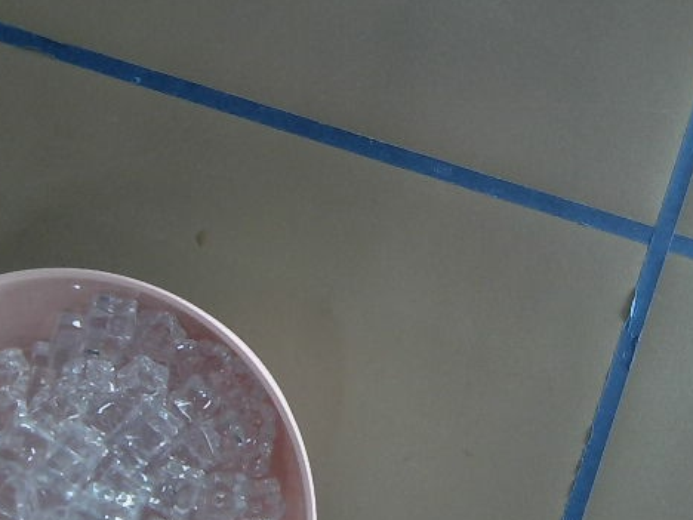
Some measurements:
The Euclidean distance from the point at (213, 67) to the ice at (99, 477) measures 0.212 m.
Measured from the camera, the point at (375, 485) is 0.365 m away.
The distance from the camera to the ice at (99, 477) is 0.323 m.
The 3D distance between the point at (375, 485) and the point at (557, 325) comes to 0.129 m.
